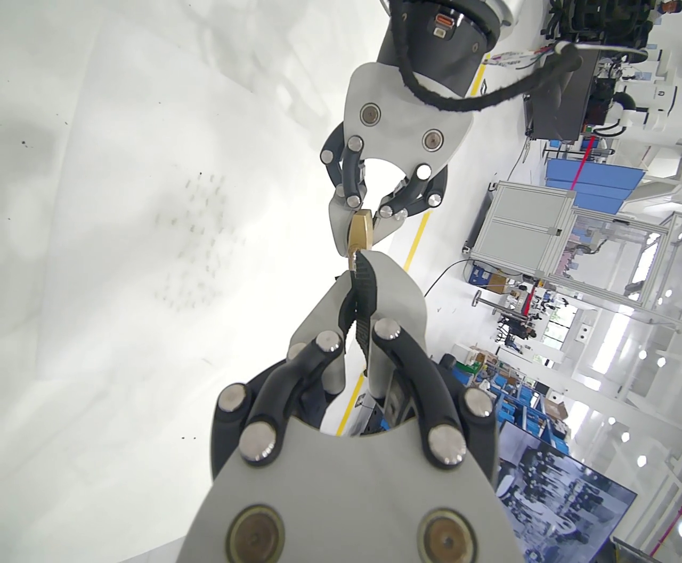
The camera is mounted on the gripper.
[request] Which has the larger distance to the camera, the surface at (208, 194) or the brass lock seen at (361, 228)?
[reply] surface at (208, 194)
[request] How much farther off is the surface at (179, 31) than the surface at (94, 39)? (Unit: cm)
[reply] 3.4
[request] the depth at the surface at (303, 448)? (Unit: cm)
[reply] 6.2
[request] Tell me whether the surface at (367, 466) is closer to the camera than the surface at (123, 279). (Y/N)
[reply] Y
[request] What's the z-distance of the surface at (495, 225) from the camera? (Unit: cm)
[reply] 273.3
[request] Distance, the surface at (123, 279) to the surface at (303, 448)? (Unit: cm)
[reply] 25.2
